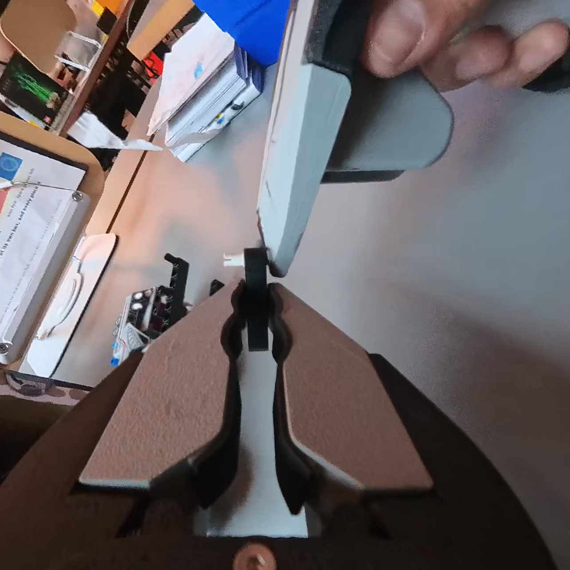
Is it the white pin @ (232, 259) or the point at (36, 112) that's farther from the camera? The point at (36, 112) is further.
Please tell me the depth of the grey table @ (478, 308) as seen from the camera. In cm, please. Looks like 15.1 centimetres.
please estimate depth for the point at (249, 150)
In cm, please. 34.7 centimetres or so.
how far away is the point at (432, 186) from the camera in this shot
In cm, please. 19.4 centimetres, roughly.
How far does the point at (533, 400) lie from the point of view of this shot, in cm? About 12.5 centimetres.
Which of these two is further from the camera: the point at (388, 152), the point at (319, 451)? My answer is the point at (388, 152).
What's the range from the camera to the point at (442, 203), in cm? Somewhere near 18.5 centimetres.
